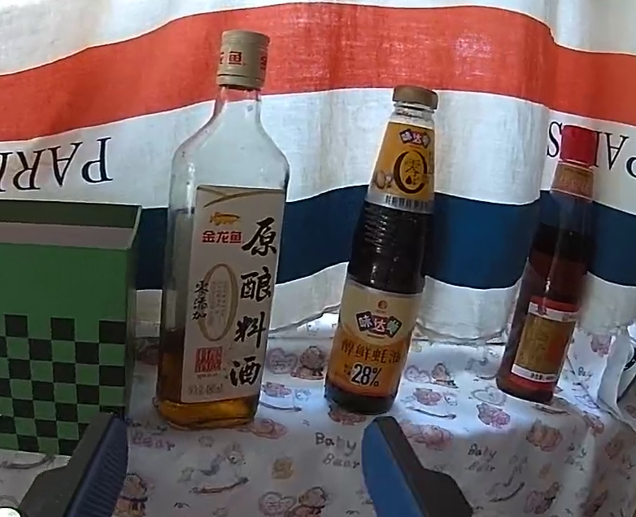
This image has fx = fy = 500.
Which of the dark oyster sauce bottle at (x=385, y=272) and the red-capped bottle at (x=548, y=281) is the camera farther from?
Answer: The red-capped bottle sits farther back.
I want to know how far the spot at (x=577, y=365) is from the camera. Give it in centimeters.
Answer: It's about 50.6 centimeters away.
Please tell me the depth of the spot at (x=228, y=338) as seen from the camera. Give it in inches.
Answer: It's 12.1 inches away.
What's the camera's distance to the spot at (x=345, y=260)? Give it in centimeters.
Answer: Its depth is about 41.1 centimeters.
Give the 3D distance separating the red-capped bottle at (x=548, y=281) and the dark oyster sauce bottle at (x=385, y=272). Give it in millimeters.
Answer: Approximately 179 millimeters.
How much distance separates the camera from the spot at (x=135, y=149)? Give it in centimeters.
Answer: Its depth is about 32.6 centimeters.
